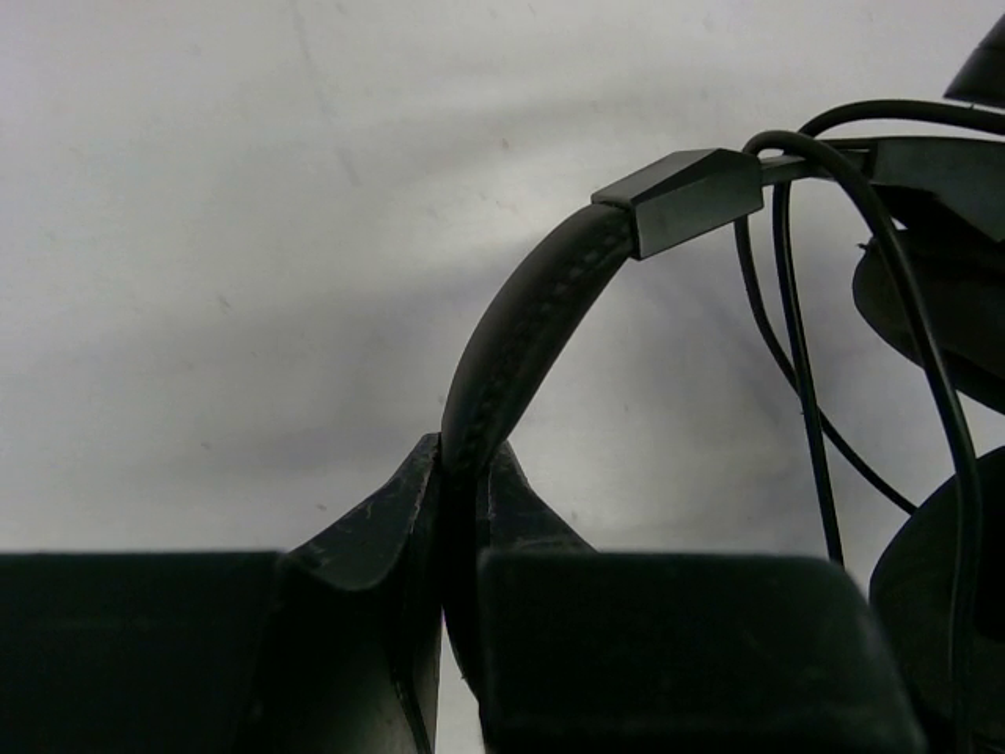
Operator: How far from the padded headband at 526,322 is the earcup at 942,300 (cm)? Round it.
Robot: 9cm or so.
